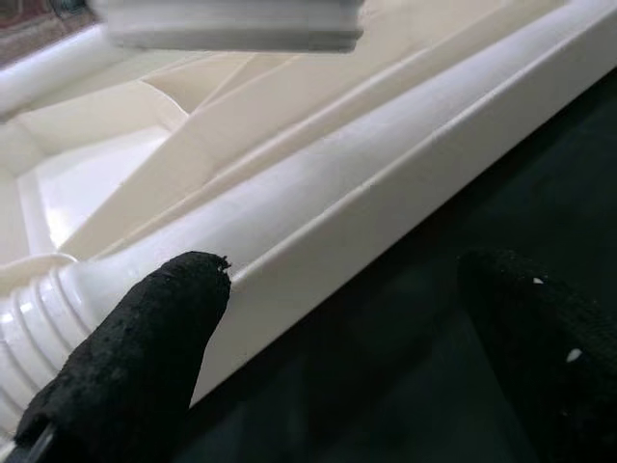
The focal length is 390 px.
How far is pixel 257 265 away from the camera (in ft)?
0.356

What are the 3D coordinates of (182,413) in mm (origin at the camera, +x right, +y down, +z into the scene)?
(-25, 35, 75)

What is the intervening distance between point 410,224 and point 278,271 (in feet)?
0.213

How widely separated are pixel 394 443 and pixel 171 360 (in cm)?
8.3

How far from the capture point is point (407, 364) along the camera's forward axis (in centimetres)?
13.6

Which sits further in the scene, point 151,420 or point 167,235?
point 167,235

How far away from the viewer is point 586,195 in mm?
170

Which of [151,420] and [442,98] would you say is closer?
[151,420]

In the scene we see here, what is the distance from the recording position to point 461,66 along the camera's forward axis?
0.151m

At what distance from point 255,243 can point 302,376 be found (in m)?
0.056

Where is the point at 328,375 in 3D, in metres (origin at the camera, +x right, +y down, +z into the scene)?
(0.006, 0.050, 0.139)

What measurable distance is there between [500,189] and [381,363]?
101 mm

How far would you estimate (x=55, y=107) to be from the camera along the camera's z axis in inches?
10.61

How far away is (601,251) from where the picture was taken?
15.0 cm

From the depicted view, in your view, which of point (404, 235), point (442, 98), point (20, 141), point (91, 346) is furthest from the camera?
point (20, 141)

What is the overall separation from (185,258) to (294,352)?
0.070 metres

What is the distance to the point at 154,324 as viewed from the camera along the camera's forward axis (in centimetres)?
6.8

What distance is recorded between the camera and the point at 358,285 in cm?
16.2

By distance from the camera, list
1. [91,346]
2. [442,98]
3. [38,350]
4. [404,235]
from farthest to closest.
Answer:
1. [404,235]
2. [442,98]
3. [38,350]
4. [91,346]

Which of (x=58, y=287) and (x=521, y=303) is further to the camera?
(x=58, y=287)

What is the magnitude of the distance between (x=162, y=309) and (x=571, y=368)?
6.9 cm

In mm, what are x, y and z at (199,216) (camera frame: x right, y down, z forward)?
(-34, -5, 120)

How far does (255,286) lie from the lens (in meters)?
0.111
